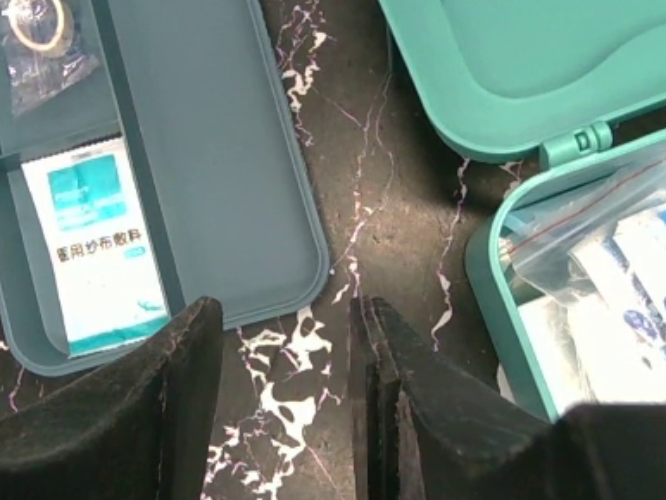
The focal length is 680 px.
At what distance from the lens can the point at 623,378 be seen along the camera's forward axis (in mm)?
254

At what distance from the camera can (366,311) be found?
131 millimetres

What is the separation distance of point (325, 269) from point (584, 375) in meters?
0.114

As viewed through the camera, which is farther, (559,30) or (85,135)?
(85,135)

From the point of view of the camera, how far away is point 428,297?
32.3 cm

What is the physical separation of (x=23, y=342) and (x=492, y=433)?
11.55 inches

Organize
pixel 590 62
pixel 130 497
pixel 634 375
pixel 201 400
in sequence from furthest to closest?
1. pixel 634 375
2. pixel 590 62
3. pixel 201 400
4. pixel 130 497

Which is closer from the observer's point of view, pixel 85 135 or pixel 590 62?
pixel 590 62

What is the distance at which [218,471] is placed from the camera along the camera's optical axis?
0.329 metres

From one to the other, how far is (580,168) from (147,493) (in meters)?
0.159

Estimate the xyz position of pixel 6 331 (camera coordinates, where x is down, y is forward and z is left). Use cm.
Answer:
(3.8, 31.1, 15.1)

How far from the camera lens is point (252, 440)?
32.8 cm

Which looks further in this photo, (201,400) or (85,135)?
(85,135)

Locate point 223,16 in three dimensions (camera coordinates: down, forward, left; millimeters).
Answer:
(-116, 334, 55)

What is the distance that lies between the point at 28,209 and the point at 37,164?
0.075 ft

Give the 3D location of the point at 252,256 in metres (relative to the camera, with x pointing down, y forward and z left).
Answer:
(0.003, 0.329, 0.039)

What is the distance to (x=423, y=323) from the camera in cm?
32.3

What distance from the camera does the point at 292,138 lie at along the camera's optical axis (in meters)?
0.303

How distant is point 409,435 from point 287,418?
262 millimetres

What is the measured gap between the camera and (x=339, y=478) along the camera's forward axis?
12.76 inches

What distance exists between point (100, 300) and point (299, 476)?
0.128 m

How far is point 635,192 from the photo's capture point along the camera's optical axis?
0.265 meters

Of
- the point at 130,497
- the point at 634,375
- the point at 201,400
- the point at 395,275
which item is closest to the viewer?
the point at 130,497
